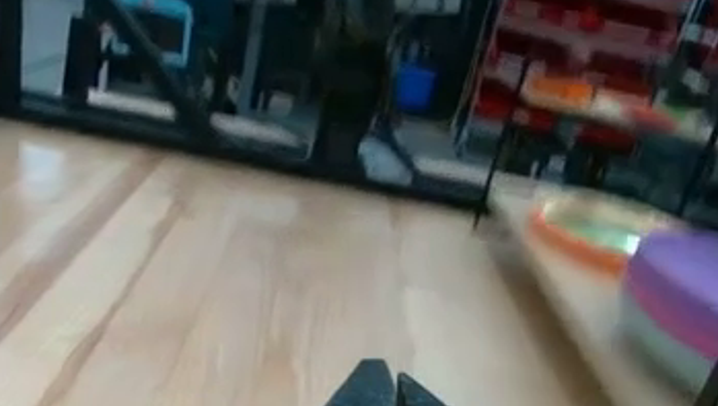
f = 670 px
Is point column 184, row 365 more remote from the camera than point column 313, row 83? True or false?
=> false
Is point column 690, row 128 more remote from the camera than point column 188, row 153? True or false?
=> true
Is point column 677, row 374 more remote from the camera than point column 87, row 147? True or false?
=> false
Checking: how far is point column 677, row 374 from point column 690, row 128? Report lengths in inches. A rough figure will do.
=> about 114 inches
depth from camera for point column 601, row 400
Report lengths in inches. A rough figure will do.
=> about 17 inches
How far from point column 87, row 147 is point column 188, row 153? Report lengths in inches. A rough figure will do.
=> about 4 inches
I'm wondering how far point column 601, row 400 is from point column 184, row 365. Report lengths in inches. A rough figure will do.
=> about 10 inches
